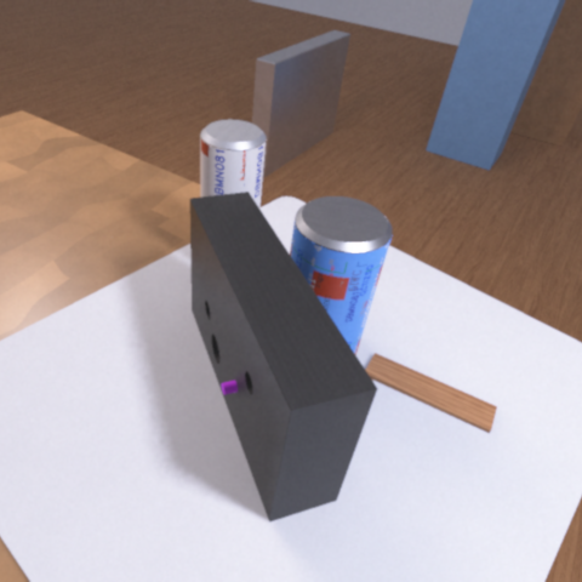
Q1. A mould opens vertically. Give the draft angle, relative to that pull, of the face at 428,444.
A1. 90°.

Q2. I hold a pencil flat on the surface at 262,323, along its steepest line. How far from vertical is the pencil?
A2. 90°.

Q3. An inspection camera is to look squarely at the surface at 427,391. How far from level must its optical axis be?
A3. 90°.

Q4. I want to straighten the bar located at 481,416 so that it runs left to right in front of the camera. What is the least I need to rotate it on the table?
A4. 27°.

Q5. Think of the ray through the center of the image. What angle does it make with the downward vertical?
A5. 50°.

